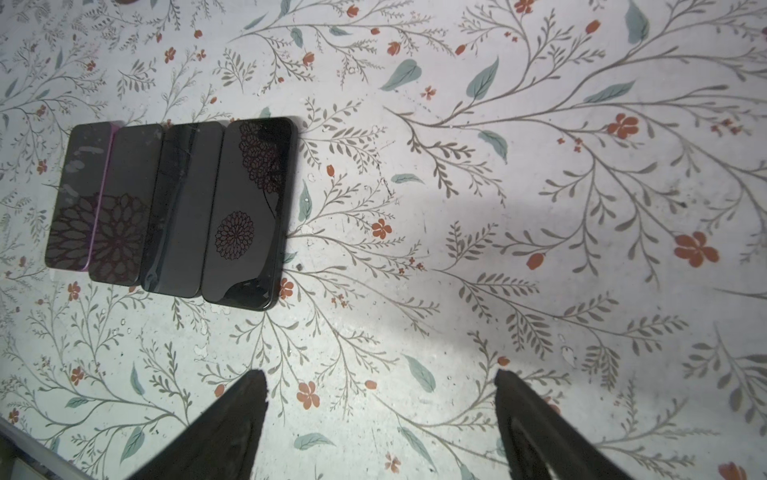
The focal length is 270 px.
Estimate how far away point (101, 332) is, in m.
0.26
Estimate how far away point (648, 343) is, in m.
0.15
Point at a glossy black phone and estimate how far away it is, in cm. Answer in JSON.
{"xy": [254, 182], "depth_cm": 22.2}
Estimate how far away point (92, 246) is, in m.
0.26
